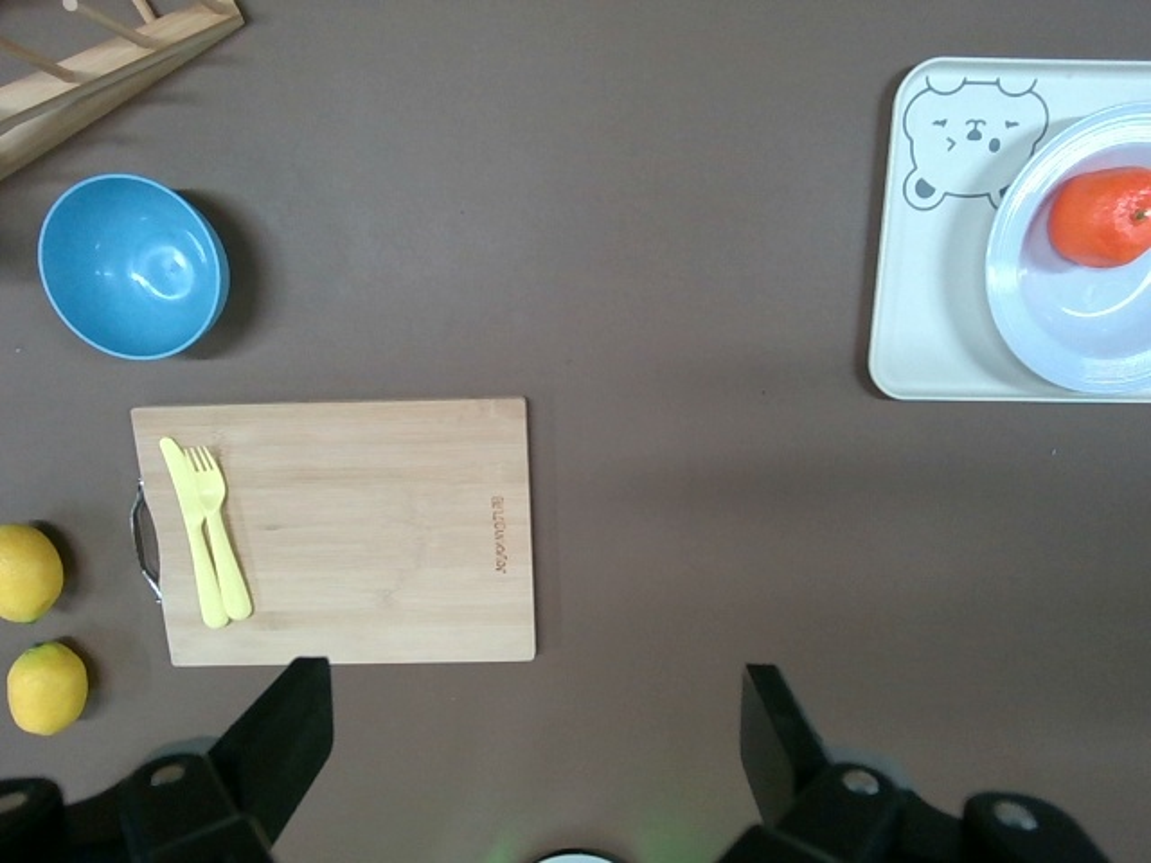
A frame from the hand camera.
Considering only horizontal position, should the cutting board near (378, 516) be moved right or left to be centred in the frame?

Right.

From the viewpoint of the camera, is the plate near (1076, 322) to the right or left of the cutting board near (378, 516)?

Right.

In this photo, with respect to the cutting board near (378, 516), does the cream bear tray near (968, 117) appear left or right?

Right.

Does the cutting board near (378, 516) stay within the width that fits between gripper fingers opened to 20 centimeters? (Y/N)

N.

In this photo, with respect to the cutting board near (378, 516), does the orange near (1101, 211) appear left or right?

Right.

